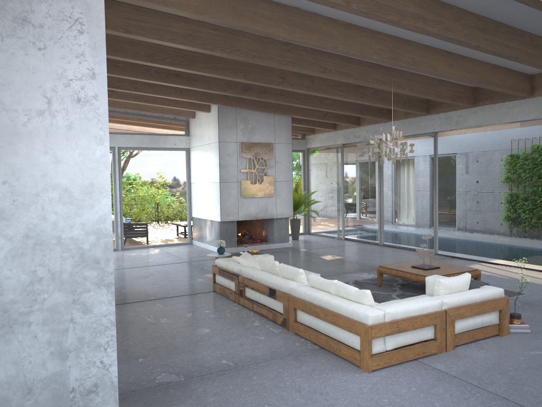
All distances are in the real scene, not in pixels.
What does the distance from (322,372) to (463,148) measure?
487 inches

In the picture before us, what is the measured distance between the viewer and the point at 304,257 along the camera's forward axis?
34.6 ft

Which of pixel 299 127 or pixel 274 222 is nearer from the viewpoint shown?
pixel 274 222

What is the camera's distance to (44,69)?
2063 mm

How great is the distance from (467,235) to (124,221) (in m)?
9.74

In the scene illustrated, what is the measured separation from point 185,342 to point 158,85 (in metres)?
6.39

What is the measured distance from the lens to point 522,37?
6304 millimetres

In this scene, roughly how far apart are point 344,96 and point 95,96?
7643mm

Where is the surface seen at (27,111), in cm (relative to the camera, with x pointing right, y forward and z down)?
(-106, 204, -40)

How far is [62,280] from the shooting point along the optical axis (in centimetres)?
213

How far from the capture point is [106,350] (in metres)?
2.23

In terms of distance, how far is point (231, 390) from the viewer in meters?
3.88

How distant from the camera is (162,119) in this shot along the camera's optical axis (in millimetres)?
12649

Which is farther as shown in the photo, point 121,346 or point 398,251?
point 398,251

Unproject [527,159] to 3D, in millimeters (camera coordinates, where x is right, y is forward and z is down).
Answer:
(7000, 12786, -1189)

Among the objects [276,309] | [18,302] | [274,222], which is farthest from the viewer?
[274,222]

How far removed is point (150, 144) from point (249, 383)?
9.53m

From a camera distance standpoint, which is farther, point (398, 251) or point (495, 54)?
point (398, 251)

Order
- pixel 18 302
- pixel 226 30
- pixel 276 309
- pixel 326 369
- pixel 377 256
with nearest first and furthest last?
1. pixel 18 302
2. pixel 326 369
3. pixel 276 309
4. pixel 226 30
5. pixel 377 256

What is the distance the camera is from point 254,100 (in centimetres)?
1094

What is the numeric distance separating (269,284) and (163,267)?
4.39m

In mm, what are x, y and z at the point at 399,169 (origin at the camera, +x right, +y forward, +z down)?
(3153, 11485, -822)

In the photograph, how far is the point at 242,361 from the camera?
4.52 meters
